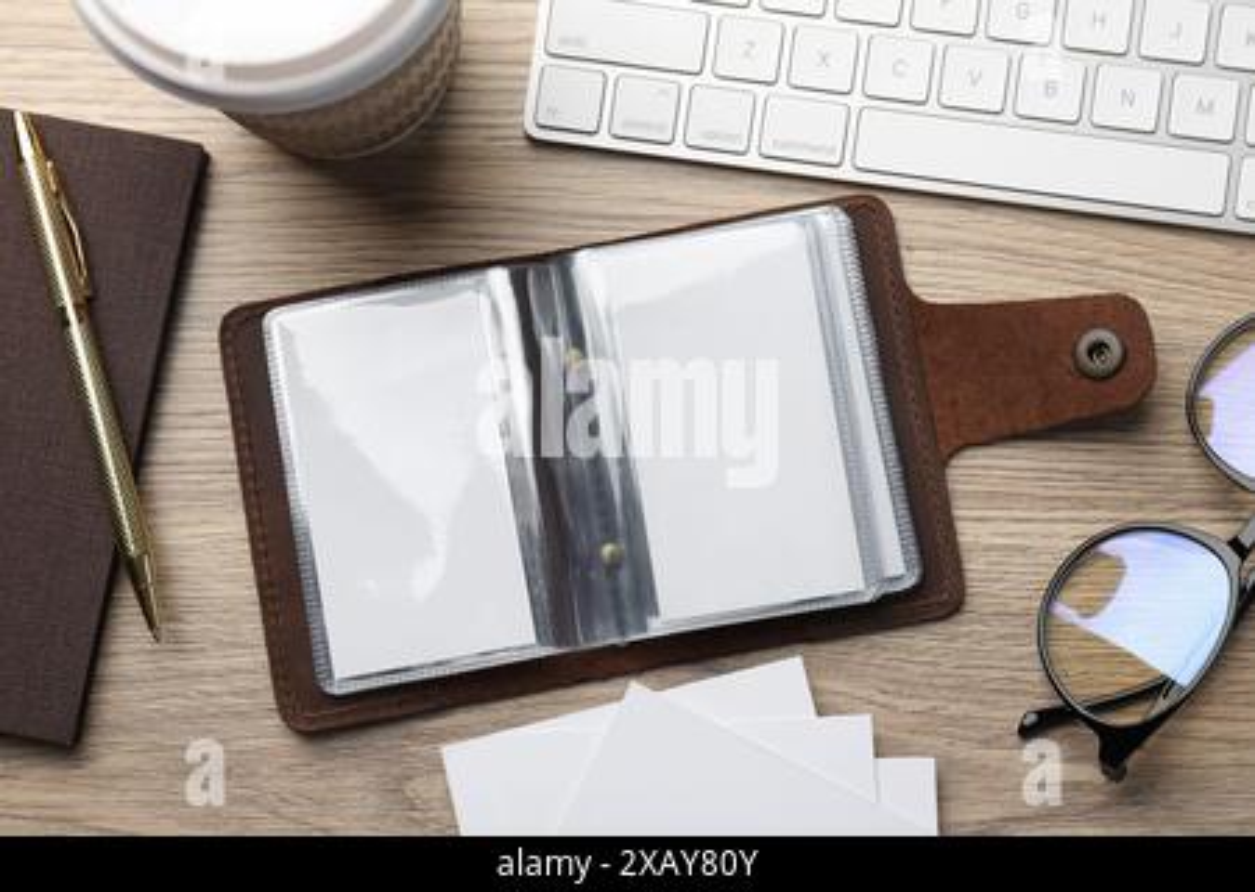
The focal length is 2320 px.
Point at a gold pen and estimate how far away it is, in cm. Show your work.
Position in the image: (87, 358)
Opposite edges: (20, 112), (160, 636)
Apparent span = √((160 − 20)² + (636 − 112)²) = 542 px
Physical span ≈ 13.3 cm
Depth = focal length × physical span ÷ apparent span = 2320 × 13.3 ÷ 542 = 56.9 cm
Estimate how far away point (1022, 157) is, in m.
0.567
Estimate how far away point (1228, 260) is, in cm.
57.1
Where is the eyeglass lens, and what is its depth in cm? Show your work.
Position in the image: (1136, 623)
Opposite edges: (1075, 703), (1197, 542)
Apparent span = √((1197 − 1075)² + (703 − 542)²) = 202 px
Physical span ≈ 5.0 cm
Depth = focal length × physical span ÷ apparent span = 2320 × 5.0 ÷ 202 = 57.4 cm
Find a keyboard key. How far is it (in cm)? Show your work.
Position in the image: (1044, 163)
Opposite edges: (860, 137), (1228, 185)
Apparent span = √((1228 − 860)² + (185 − 137)²) = 371 px
Physical span ≈ 9.1 cm
Depth = focal length × physical span ÷ apparent span = 2320 × 9.1 ÷ 371 = 56.9 cm
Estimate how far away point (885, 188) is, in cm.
57.2
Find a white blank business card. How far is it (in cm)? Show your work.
Position in the image: (400, 478)
Opposite edges: (372, 296), (433, 662)
Apparent span = √((433 − 372)² + (662 − 296)²) = 371 px
Physical span ≈ 9.1 cm
Depth = focal length × physical span ÷ apparent span = 2320 × 9.1 ÷ 371 = 56.9 cm
